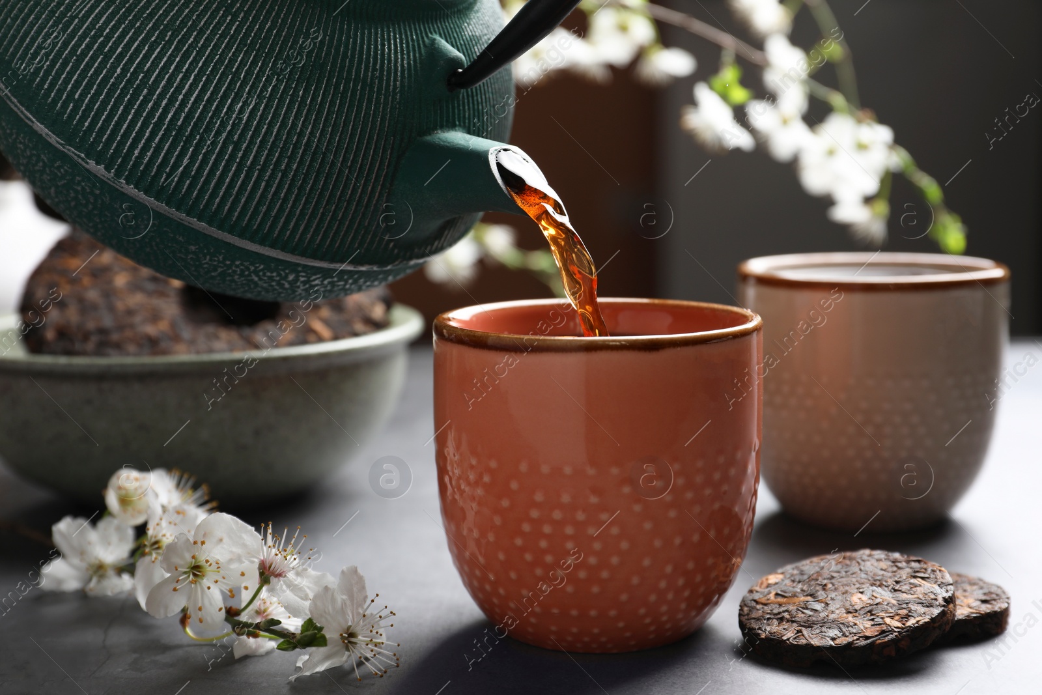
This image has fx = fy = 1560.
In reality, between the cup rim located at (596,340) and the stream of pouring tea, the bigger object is the cup rim.
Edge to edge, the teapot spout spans 24 mm.
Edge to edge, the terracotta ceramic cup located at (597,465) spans 72 mm.
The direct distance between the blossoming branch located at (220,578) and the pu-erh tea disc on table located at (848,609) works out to 148 mm.
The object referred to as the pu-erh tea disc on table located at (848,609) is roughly 50 mm long.
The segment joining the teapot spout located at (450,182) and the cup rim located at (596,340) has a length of 51 mm.
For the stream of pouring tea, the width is 7 mm.
